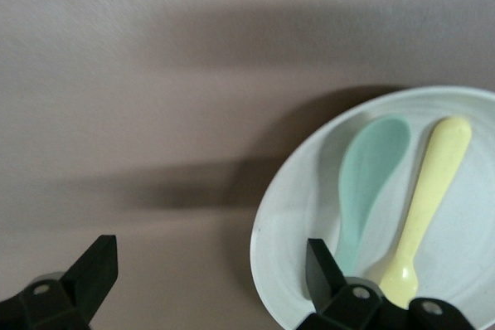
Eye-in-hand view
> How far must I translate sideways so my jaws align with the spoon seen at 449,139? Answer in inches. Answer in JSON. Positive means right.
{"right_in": 5.6}
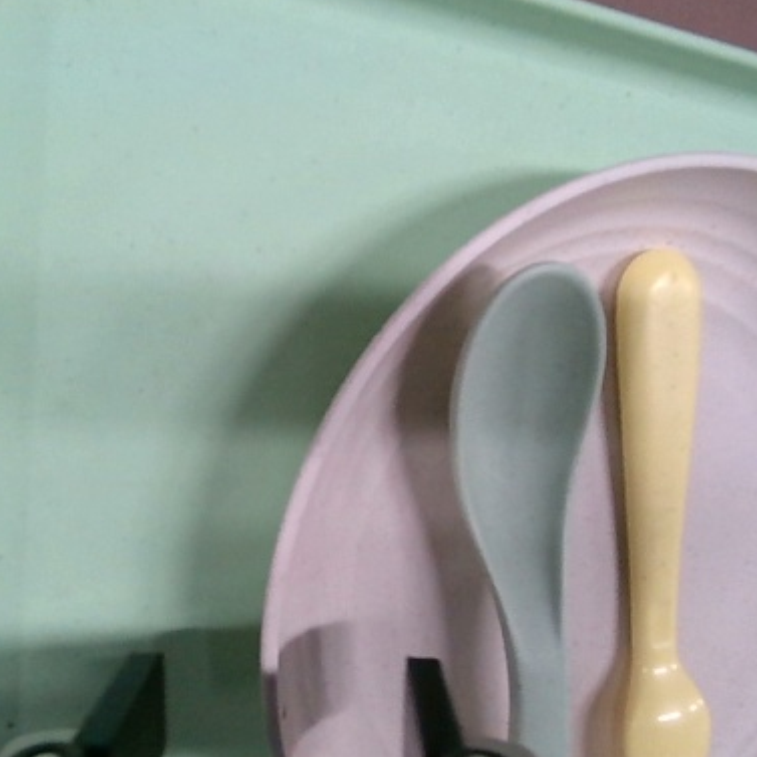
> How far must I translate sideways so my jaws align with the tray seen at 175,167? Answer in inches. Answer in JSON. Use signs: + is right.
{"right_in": -0.8}
